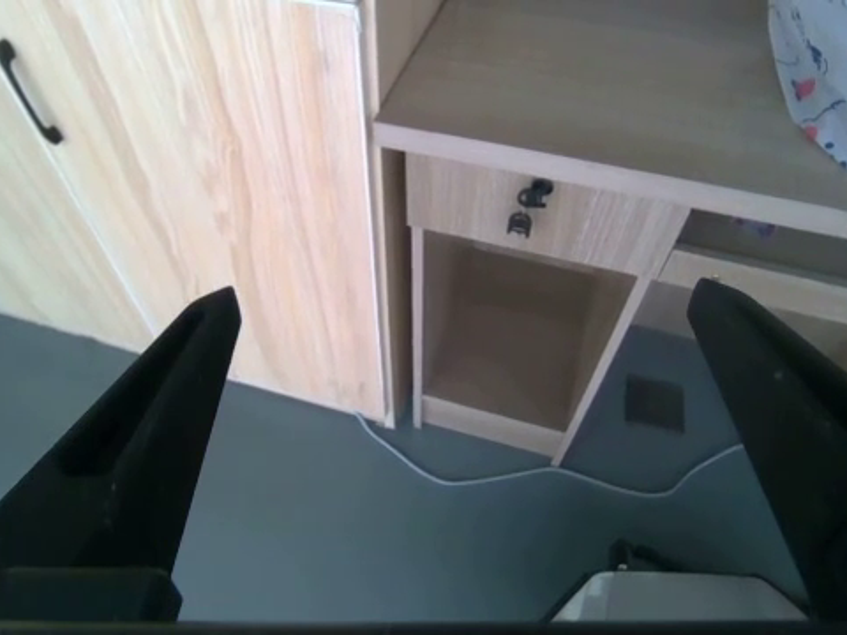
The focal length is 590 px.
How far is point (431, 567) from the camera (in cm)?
100.9
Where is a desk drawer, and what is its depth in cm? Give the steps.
Location: (606, 230)
Endpoints: (409, 191), (672, 242)
Span in pixels = sqrt((672 - 409)^2 + (242 - 191)^2) = 268 px
Real span ≈ 29.5 cm
Distance from the camera = focal length * real span / span in pixels = 590 * 29.5 / 268 = 64.9 cm
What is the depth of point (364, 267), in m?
0.77
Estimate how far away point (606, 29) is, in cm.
74.6
